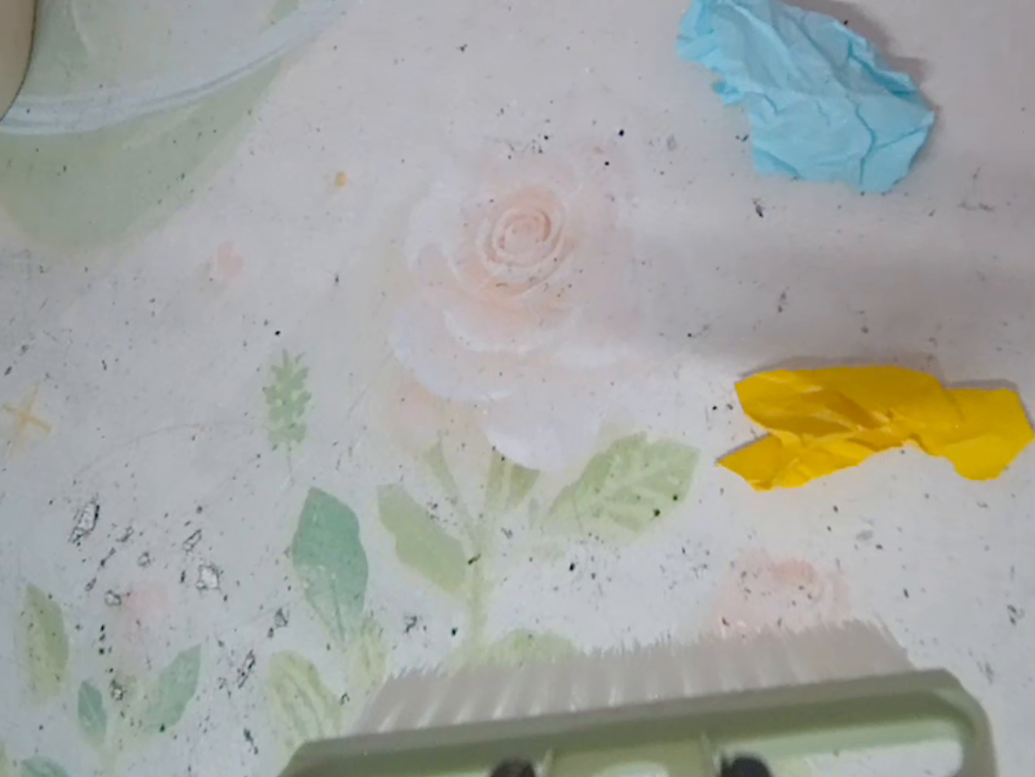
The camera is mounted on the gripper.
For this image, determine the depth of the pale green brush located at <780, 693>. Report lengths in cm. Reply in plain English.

Measured from the camera, the pale green brush located at <780, 693> is 10.5 cm away.

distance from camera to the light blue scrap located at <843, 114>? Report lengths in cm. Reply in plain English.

The light blue scrap located at <843, 114> appears at a camera distance of 28.7 cm.

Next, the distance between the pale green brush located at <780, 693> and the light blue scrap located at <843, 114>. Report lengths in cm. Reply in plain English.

The pale green brush located at <780, 693> and the light blue scrap located at <843, 114> are 21.0 cm apart.

